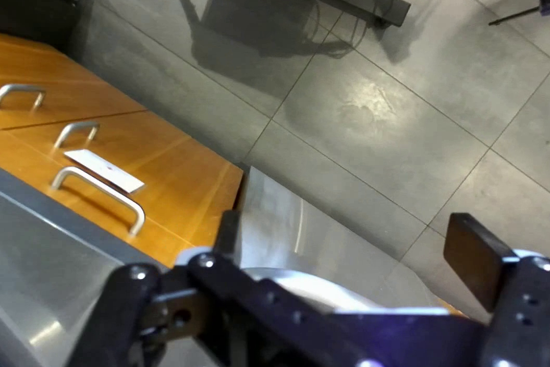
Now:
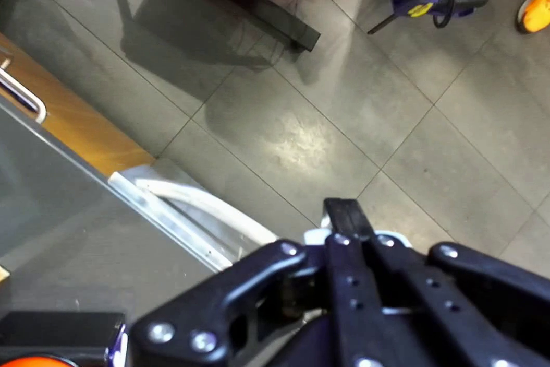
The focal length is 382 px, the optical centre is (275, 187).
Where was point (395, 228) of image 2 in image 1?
[510, 212]
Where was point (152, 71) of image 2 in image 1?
[227, 75]
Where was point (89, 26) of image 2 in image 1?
[160, 39]
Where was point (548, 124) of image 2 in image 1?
out of view
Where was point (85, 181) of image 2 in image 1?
hidden
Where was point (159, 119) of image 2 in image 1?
[240, 125]
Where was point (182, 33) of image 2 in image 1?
[253, 28]
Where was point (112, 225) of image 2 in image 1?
hidden
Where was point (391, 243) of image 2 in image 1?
on the gripper
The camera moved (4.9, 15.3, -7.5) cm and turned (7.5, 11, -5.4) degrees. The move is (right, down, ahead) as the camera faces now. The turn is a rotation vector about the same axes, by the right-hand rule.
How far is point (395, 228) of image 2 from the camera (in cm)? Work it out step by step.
In image 1: (510, 212)
Lens distortion: small
With the camera's turn undone = (510, 212) rotated by (-7.5, -11, 5.4) degrees = (417, 276)
Parallax in y = 276 - 228 = 48 px
Pixels from centre = 276 - 187 = 89 px
Depth = (focal length × move down - pixels from centre × move ahead) / parallax = (382 × 15.3 - 89 × (-7.5)) / 48 = (5844.6 - (-667.5)) / 48 = 6512.1 / 48 = 135.7 cm
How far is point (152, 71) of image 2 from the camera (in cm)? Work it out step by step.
In image 1: (227, 75)
Lens distortion: small
With the camera's turn undone = (227, 75) rotated by (-7.5, -11, 5.4) degrees = (161, 117)
Parallax in y = 117 - 71 = 46 px
Pixels from centre = 117 - 187 = -70 px
Depth = (focal length × move down - pixels from centre × move ahead) / parallax = (382 × 15.3 - (-70) × (-7.5)) / 46 = (5844.6 - 525) / 46 = 5319.6 / 46 = 115.6 cm
